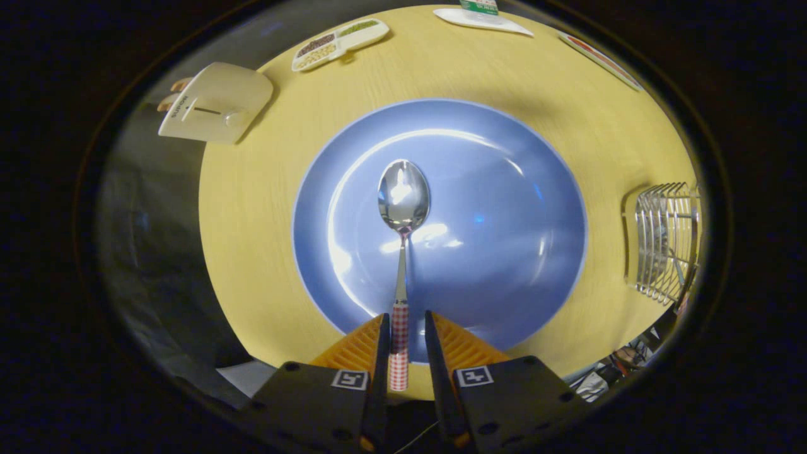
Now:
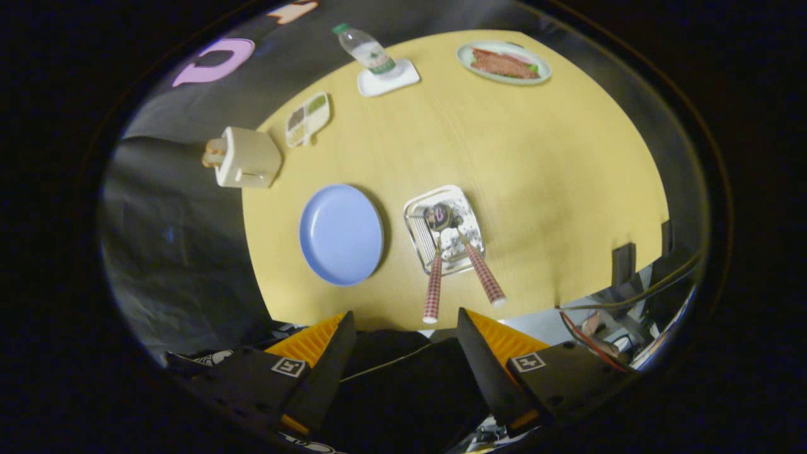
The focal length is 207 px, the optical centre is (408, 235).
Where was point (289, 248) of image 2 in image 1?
[262, 259]
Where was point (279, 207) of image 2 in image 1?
[249, 173]
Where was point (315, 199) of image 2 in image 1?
[349, 140]
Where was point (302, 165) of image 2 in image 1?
[315, 93]
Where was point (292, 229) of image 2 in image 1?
[269, 220]
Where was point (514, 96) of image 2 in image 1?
out of view
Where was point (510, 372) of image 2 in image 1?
on the gripper
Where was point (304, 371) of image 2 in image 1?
on the gripper
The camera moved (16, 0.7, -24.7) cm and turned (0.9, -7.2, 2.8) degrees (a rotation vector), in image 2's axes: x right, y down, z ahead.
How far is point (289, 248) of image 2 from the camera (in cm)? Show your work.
Same point in image 1: (262, 259)
Lens distortion: too large to triangulate
Estimated depth ≈ 46.6 cm
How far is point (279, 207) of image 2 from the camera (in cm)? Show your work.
Same point in image 1: (249, 173)
Lens distortion: too large to triangulate
Estimated depth ≈ 47.6 cm
